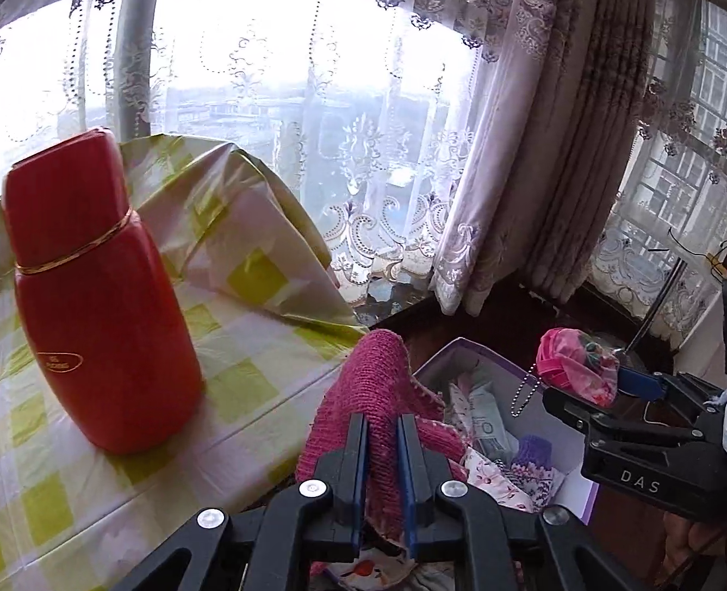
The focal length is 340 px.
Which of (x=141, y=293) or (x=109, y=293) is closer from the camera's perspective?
(x=109, y=293)

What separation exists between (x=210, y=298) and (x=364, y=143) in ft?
2.167

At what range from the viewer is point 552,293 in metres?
1.557

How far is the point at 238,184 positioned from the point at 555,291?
1.644 m

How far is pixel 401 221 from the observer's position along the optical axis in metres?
1.158

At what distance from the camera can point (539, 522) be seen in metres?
0.056

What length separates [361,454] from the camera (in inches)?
3.51

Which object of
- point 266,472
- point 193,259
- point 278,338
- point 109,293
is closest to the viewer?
point 109,293

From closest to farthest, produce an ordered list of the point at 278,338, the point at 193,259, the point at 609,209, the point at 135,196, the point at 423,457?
the point at 423,457 → the point at 278,338 → the point at 193,259 → the point at 135,196 → the point at 609,209

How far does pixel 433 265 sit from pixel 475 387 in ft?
3.074

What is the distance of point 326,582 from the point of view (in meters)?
0.192

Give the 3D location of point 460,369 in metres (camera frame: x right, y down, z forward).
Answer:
(0.129, 0.098, 0.426)

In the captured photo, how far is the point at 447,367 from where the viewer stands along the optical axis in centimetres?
41.9

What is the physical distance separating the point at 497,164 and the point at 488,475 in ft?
3.003

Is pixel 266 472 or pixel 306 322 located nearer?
pixel 266 472

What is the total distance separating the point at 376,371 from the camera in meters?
0.127

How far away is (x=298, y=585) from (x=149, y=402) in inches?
8.11

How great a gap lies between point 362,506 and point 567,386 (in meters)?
0.167

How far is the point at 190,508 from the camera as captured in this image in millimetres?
182

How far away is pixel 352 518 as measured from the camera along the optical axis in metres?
0.065

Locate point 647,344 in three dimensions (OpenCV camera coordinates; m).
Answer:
(1.576, 0.218, 1.356)

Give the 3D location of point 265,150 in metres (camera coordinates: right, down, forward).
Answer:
(-0.228, -0.343, 0.711)

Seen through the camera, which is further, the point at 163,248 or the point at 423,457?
the point at 163,248
